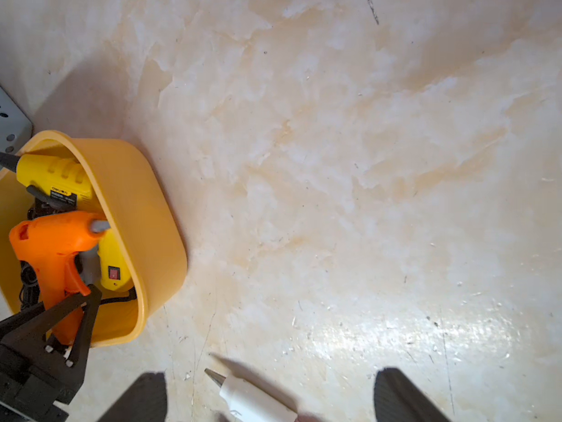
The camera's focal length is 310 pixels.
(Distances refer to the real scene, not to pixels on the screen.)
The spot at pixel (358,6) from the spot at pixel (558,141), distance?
Approximately 12.1 centimeters.
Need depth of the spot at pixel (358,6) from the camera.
Approximately 18.0 centimeters.
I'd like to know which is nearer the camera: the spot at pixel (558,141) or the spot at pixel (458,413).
The spot at pixel (558,141).
